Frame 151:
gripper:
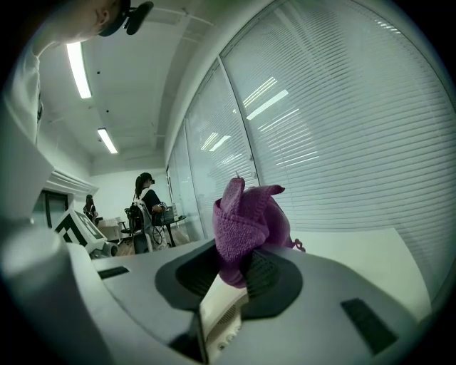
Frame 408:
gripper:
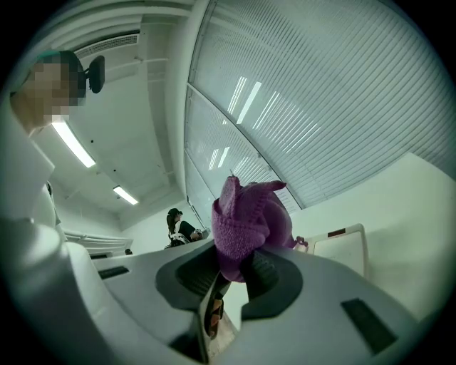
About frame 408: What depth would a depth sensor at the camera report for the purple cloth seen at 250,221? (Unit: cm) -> 7.7
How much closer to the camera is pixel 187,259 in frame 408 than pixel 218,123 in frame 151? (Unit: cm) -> 80.2
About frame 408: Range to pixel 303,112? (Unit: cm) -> 37.3
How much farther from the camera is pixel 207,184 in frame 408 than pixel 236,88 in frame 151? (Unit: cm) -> 104.7
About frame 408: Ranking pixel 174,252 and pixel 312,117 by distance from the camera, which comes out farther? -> pixel 312,117
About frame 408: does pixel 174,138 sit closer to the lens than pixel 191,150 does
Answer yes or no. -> No.
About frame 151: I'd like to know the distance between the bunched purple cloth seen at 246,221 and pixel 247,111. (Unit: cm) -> 73.5
